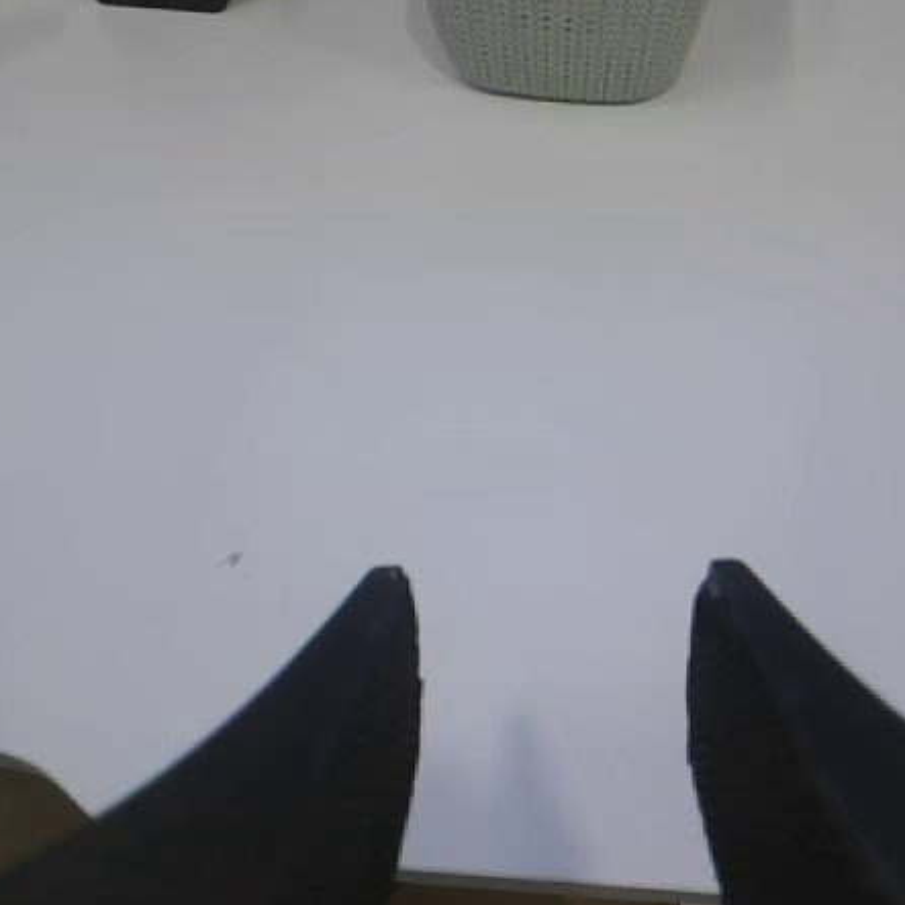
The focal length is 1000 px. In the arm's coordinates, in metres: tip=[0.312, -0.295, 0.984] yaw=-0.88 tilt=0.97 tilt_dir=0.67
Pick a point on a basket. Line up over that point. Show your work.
Basket: pixel (570, 17)
Going straight down, the gripper lands at: (519, 838)
Offset right in the image ~ 0.023 m
Offset up in the image ~ 0.355 m
Image right, in the arm's axes = (cos(yaw), sin(yaw)) = (cos(-0.88), sin(-0.88)) = (0.637, -0.771)
Image up, in the arm's axes = (-sin(yaw), cos(yaw)) = (0.771, 0.637)
Move = offset right * image right + offset up * image up = 0.023 * (0.637, -0.771) + 0.355 * (0.771, 0.637) = (0.288, 0.208) m
Goal = tip + move = (0.312, -0.295) + (0.288, 0.208) = (0.600, -0.087) m
Length of the move = sqrt(0.288**2 + 0.208**2) = 0.355 m
Lined up before the move (within 0.02 m)? 0.355 >= 0.02, so no
